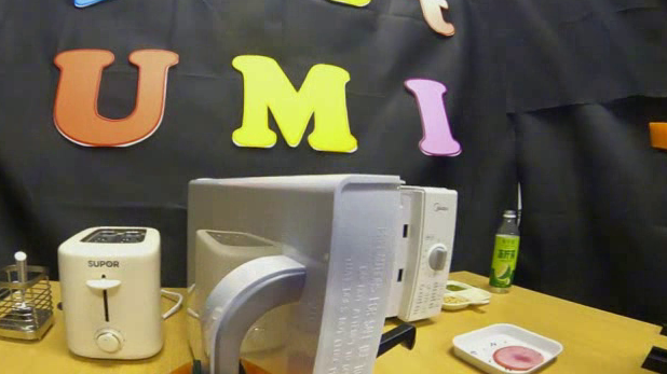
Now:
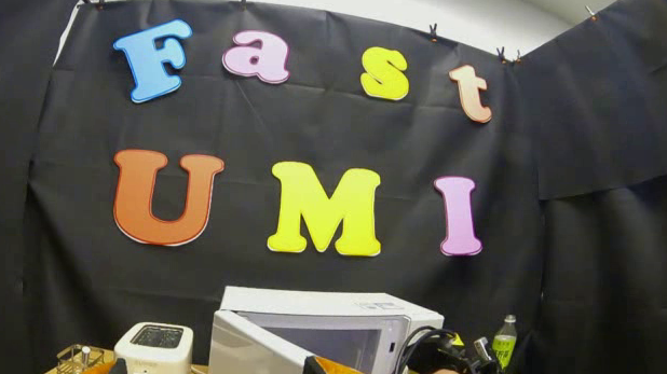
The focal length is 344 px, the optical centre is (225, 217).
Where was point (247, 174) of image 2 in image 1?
[205, 68]
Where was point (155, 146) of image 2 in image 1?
[101, 44]
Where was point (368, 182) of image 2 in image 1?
[337, 78]
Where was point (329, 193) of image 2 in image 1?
[297, 86]
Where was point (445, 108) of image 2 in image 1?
[408, 18]
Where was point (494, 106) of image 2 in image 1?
[457, 24]
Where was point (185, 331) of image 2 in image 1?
[149, 232]
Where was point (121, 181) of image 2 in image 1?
[62, 83]
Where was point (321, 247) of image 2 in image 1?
[292, 141]
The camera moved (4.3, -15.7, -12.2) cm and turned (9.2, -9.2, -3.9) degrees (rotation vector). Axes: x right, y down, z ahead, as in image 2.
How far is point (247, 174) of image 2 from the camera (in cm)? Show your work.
Match in image 1: (205, 68)
Lens distortion: too large to triangulate
Estimated depth ≈ 100.3 cm
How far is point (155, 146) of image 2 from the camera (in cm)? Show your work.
Match in image 1: (101, 44)
Lens distortion: too large to triangulate
Estimated depth ≈ 100.5 cm
